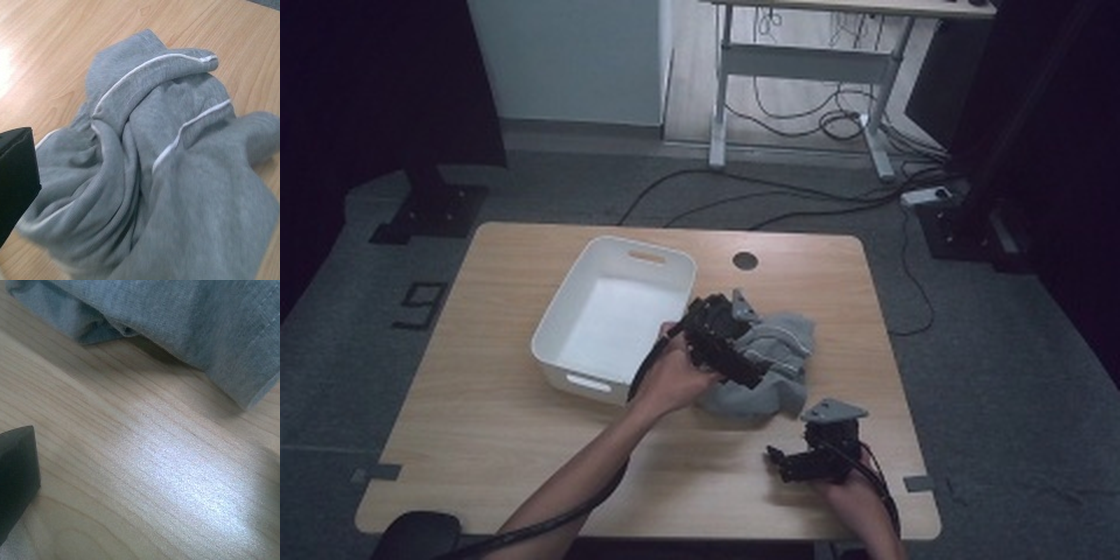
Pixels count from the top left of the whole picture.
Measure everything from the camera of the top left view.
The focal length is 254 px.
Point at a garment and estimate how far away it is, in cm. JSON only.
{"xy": [161, 175], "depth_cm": 14.7}
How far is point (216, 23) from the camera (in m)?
0.30
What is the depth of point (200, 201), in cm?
15.0
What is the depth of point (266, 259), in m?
0.19
